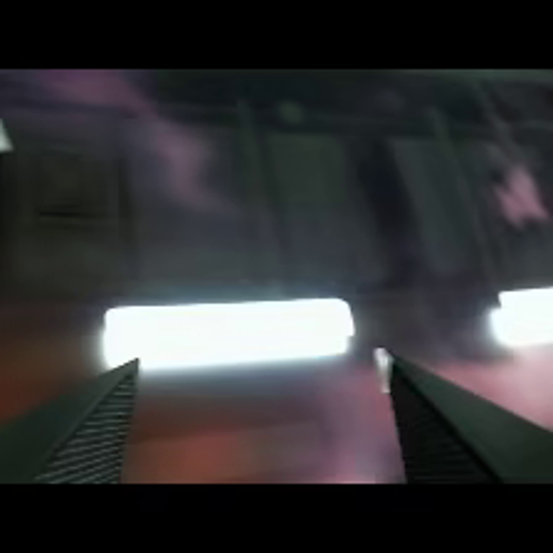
lens-to-point <359, 430> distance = 17.8 inches
more distant of point <364, 176> / point <144, 299> = Point <364, 176>
less depth (point <494, 292> vs point <144, 435>) = Point <144, 435>
dist point <364, 176> to point <494, 292> = 6.4 inches
more remote of point <99, 324> and point <425, 235> = Point <425, 235>
point <99, 324>–point <144, 435> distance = 3.2 inches
